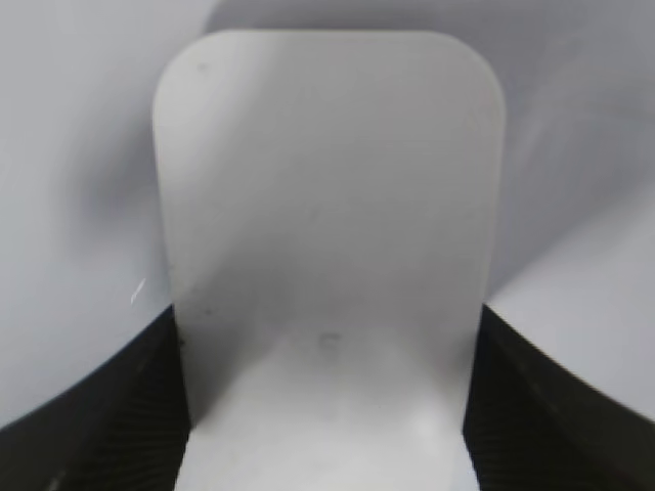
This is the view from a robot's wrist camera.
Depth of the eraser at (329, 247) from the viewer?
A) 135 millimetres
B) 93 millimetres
B)
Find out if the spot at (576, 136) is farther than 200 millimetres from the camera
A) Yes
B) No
B)
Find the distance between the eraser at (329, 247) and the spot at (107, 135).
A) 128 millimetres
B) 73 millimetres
B)
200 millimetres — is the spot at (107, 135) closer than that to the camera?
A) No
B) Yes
B)
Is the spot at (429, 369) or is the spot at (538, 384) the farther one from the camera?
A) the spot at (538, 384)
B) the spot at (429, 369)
B)
